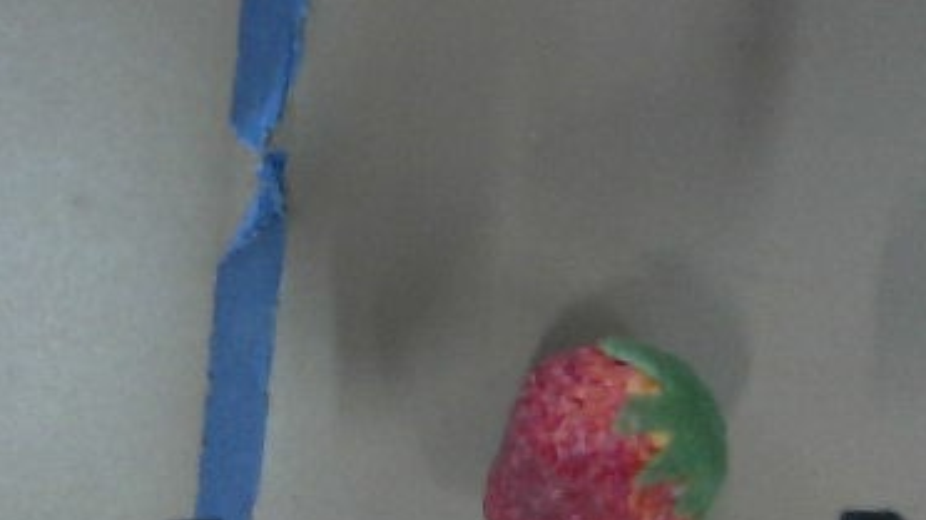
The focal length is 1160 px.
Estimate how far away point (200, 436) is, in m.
0.181
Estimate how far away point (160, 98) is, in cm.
16.8
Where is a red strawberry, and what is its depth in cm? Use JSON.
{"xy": [611, 466], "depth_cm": 15.6}
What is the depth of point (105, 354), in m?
0.177
